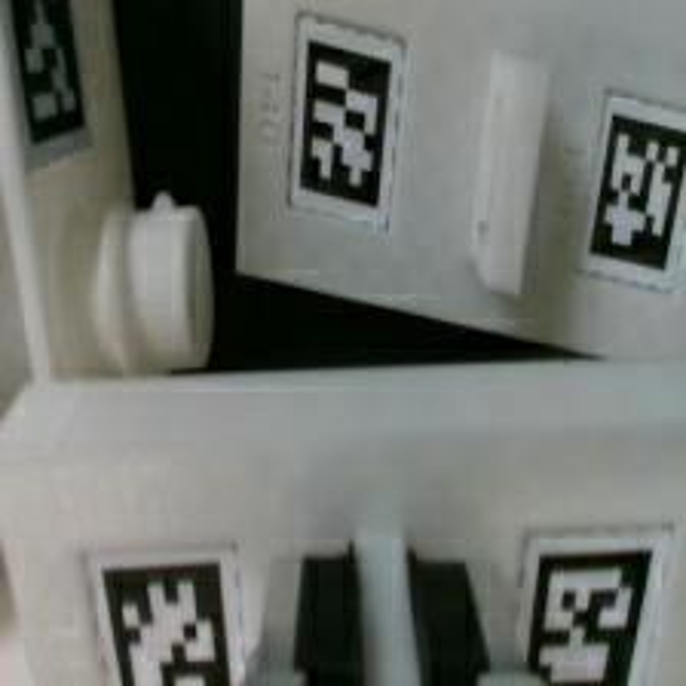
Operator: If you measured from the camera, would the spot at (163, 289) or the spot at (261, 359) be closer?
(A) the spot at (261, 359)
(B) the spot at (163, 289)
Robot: (B)
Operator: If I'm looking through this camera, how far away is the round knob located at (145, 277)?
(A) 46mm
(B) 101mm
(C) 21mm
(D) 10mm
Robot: (B)
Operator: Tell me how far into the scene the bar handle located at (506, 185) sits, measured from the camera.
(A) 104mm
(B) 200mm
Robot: (A)
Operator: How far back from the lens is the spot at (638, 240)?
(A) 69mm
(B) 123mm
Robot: (B)
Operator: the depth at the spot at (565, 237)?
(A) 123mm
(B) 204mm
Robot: (A)
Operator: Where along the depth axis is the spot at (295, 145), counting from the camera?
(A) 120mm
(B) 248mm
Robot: (A)
